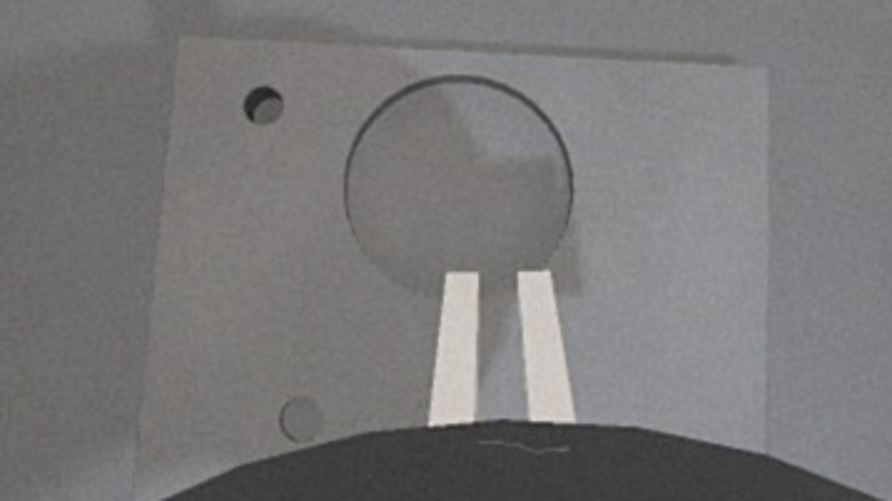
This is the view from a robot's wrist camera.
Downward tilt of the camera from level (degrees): 84
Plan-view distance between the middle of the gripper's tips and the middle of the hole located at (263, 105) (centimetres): 6.3
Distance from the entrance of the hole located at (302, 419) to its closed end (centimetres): 0.3
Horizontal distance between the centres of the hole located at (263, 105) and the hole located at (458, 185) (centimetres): 4.4
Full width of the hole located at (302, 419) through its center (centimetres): 0.9
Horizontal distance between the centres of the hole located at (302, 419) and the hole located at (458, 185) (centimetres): 5.6
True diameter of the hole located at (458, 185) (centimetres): 4.8
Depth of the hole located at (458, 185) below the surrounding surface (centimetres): 0.6
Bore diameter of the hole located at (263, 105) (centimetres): 0.8
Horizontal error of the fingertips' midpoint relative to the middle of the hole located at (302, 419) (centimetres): 4.4
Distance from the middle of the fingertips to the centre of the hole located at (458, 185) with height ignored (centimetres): 2.5
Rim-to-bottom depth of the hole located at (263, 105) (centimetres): 1.0
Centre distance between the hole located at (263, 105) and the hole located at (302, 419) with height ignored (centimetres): 6.5
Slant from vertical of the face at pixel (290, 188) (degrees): 90
